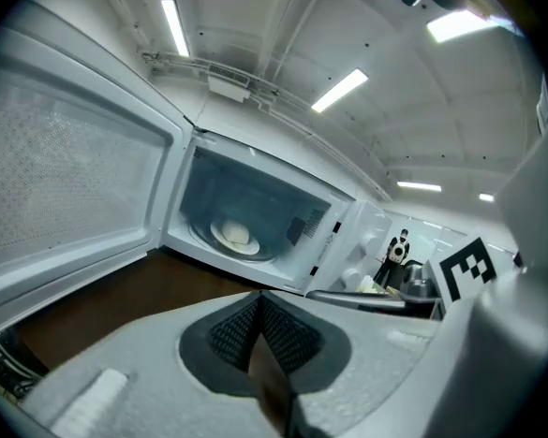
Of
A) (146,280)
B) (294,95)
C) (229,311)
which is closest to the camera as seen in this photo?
(229,311)

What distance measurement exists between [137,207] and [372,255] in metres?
0.445

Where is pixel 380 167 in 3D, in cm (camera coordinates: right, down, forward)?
(331.7, -158.5, 373.8)

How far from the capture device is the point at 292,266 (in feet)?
1.062

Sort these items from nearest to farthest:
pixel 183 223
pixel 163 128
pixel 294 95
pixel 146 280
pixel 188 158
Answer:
pixel 163 128
pixel 146 280
pixel 188 158
pixel 183 223
pixel 294 95

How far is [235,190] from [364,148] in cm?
455.5

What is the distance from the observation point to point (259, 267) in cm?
29.0

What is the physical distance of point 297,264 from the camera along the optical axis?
0.311 metres

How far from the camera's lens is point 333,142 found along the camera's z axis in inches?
132.11

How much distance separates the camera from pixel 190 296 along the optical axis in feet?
0.606

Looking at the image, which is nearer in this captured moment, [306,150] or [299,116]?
[299,116]

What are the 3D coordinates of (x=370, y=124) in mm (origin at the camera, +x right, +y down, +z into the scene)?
(2324, -2242, 2699)

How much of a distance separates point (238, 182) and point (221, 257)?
1.038 feet

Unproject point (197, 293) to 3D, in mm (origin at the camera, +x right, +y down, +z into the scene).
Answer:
(-125, 123, 197)

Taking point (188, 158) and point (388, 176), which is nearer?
point (188, 158)

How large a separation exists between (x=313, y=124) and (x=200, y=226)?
3.865 m

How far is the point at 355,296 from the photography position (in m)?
0.111

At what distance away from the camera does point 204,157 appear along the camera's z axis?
274mm

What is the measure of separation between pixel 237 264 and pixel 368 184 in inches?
196.35

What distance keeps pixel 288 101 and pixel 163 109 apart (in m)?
3.621

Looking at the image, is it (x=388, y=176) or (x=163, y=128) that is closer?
(x=163, y=128)

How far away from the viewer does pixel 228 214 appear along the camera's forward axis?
0.513 metres

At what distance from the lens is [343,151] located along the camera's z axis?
3.454m
